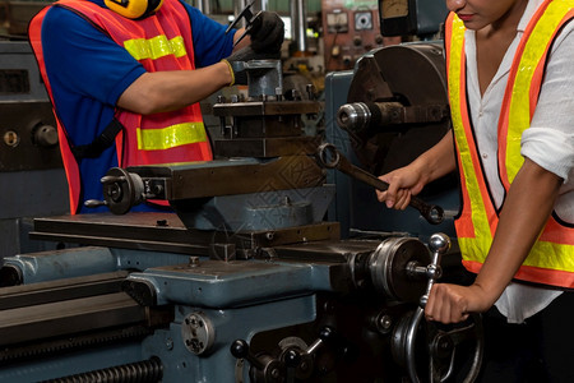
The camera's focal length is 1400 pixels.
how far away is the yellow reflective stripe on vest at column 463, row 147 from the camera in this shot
9.1 feet
